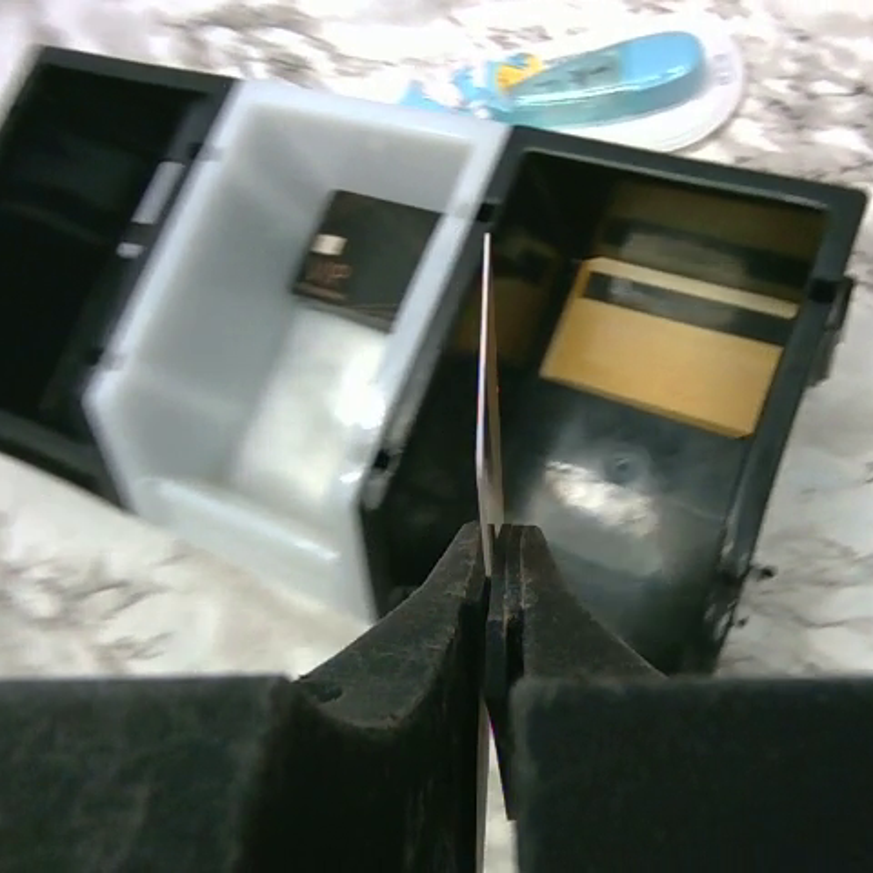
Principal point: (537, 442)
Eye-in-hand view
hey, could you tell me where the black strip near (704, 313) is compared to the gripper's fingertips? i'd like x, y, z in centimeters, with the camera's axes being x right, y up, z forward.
(7.2, 6.8, 15.8)
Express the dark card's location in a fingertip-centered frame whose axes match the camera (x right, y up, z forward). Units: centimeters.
(-6.5, 11.1, 19.7)
